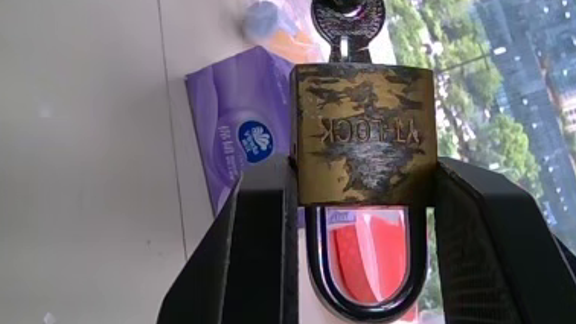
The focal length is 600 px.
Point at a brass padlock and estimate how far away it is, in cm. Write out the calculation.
Pixel: (363, 114)
Edge pixels: (294, 134), (435, 134)
Apparent size = 435 − 294 = 141 px
True size ≈ 2.3 cm
Depth = focal length × true size / apparent size = 600 × 2.3 / 141 = 9.8 cm
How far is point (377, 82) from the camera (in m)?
0.099
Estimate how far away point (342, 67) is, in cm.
10.0
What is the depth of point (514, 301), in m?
0.063
